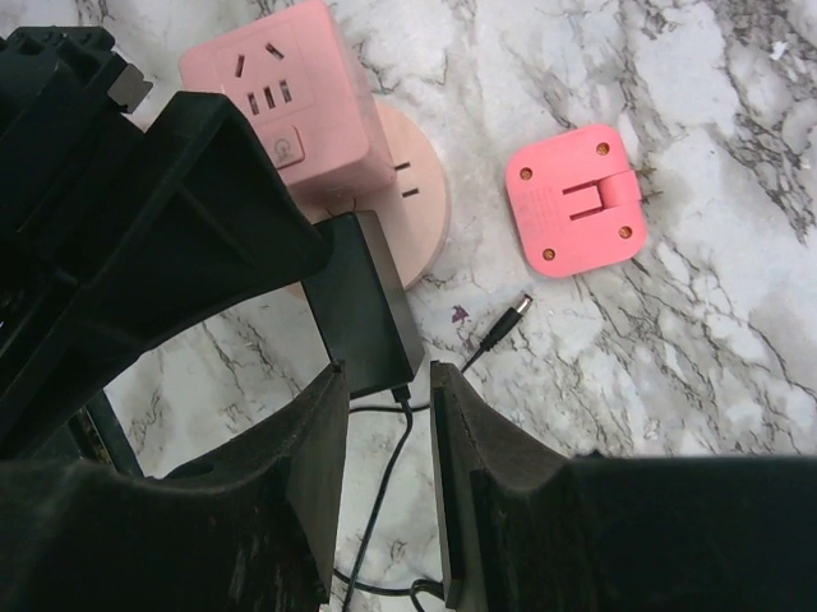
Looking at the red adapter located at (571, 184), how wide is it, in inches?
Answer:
About 2.3 inches.
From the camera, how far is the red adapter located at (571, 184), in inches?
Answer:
About 9.2 inches.
